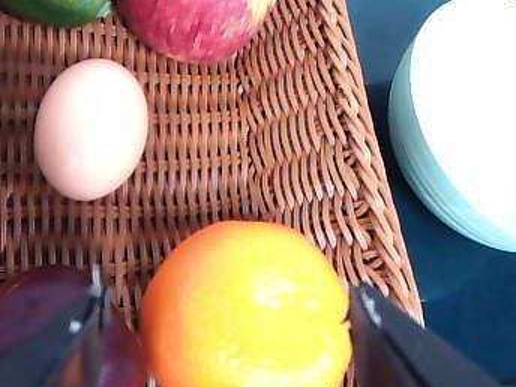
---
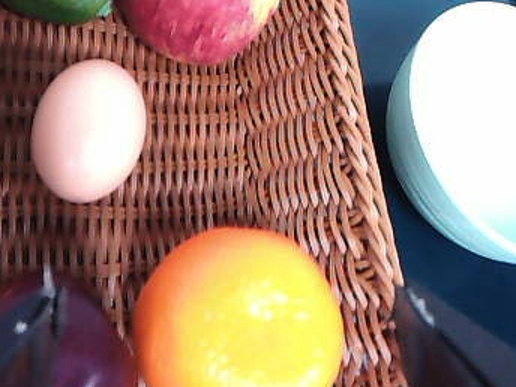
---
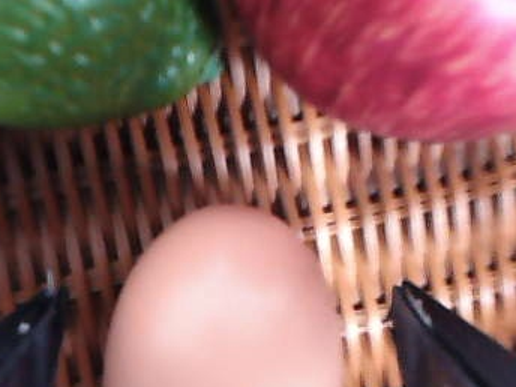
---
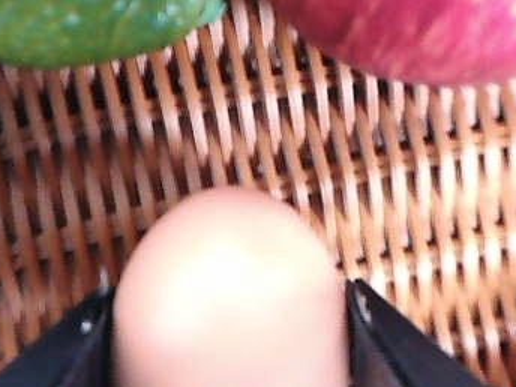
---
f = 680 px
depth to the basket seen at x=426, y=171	0.146 m
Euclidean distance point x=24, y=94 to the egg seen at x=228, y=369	0.069 m
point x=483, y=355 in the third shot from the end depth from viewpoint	0.101 m
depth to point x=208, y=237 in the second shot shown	0.253 m
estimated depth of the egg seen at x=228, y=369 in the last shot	0.106 m
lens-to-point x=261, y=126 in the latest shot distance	0.141 m
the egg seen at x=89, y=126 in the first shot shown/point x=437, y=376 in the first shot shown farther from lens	the egg seen at x=89, y=126 in the first shot shown
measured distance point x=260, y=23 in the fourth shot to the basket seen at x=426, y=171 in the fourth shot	0.047 m
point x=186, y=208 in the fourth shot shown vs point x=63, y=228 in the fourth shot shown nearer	point x=186, y=208 in the fourth shot shown
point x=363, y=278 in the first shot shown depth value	0.278 m
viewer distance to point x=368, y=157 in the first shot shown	0.286 m
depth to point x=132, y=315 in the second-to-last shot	0.117 m
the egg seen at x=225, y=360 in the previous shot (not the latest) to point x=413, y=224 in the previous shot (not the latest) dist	0.059 m
